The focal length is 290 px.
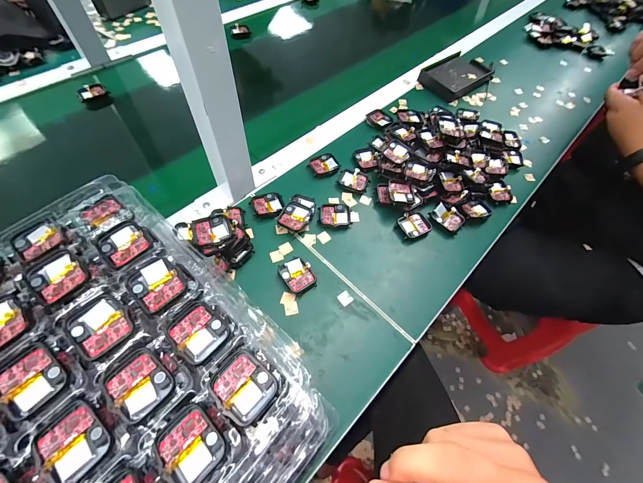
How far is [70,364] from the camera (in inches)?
8.39

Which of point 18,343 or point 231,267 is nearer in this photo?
point 18,343

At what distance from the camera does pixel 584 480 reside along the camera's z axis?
91.3 centimetres

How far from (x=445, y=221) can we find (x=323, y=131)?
0.252 m

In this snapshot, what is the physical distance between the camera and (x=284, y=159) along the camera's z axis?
0.473 metres

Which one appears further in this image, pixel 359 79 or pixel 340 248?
pixel 359 79

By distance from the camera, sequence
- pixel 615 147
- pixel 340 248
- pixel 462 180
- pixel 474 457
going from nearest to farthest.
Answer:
1. pixel 474 457
2. pixel 340 248
3. pixel 462 180
4. pixel 615 147

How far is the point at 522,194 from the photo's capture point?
47.6 cm

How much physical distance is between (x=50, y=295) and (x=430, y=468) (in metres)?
0.293

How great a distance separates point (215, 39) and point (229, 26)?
1.724ft

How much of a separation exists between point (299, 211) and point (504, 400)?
1.058 m

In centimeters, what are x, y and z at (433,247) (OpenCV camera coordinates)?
(15.7, 0.8, 41.4)

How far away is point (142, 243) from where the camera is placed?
26.4 cm

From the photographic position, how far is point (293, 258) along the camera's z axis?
38.1cm

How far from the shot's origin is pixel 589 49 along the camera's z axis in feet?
2.374

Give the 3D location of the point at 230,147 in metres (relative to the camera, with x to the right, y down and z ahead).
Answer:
(-0.109, -0.112, 0.354)

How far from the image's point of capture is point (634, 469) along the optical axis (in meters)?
0.933

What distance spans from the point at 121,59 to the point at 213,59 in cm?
48.0

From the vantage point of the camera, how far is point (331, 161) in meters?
0.468

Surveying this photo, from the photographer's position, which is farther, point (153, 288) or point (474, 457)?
point (153, 288)

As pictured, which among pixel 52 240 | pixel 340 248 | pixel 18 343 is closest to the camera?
pixel 18 343

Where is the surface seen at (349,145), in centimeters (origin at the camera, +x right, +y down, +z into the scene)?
(4.6, -16.1, 49.4)

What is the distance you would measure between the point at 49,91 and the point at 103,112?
90mm
